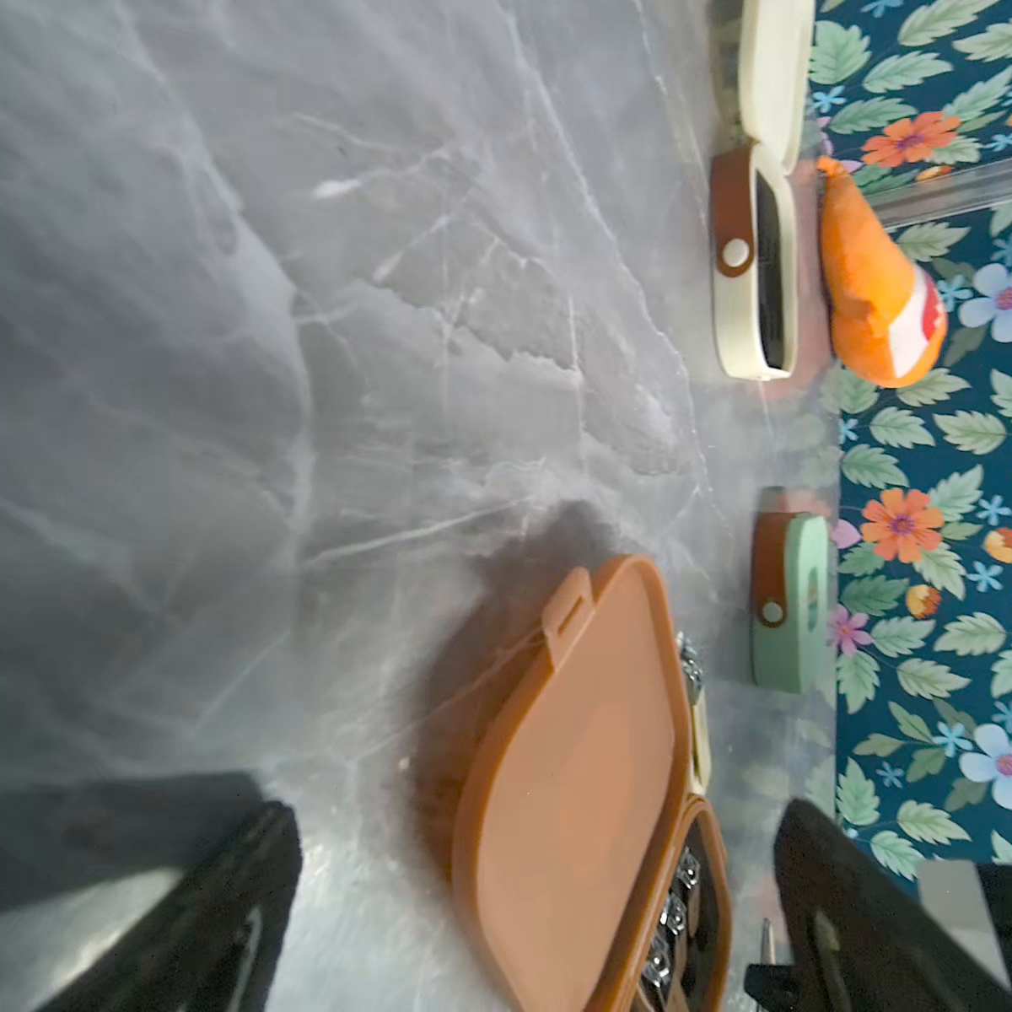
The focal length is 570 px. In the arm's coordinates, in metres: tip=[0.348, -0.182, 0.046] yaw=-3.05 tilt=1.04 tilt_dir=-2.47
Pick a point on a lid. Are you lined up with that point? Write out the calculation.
Lid: pixel (772, 131)
Going straight down, the gripper lands at: (410, 778)
Offset right in the picture ≈ 0.226 m
Offset up in the picture ≈ 0.239 m
Picture right, in the arm's axes = (cos(yaw), sin(yaw)) = (cos(-3.05), sin(-3.05)) = (-0.996, -0.091)
Picture up, in the arm's axes = (-sin(yaw), cos(yaw)) = (0.091, -0.996)
Move = offset right × picture right + offset up × picture up = 0.226 × (-0.996, -0.091) + 0.239 × (0.091, -0.996) = (-0.203, -0.259) m
Goal = tip + move = (0.348, -0.182) + (-0.203, -0.259) = (0.145, -0.441) m
Length of the move = √((-0.203)² + (-0.259)²) = 0.329 m
Lined up (within 0.02 m)? 0.329 ≥ 0.02, so no
